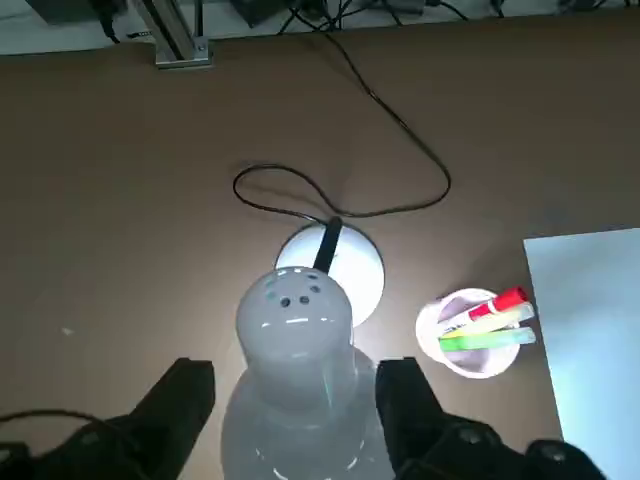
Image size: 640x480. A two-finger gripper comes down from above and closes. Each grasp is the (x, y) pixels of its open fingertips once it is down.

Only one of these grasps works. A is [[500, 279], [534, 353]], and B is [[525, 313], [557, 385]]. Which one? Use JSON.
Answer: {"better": "A", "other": "finger_hits_object"}

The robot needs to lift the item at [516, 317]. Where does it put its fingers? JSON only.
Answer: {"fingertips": [[491, 280], [530, 358]]}

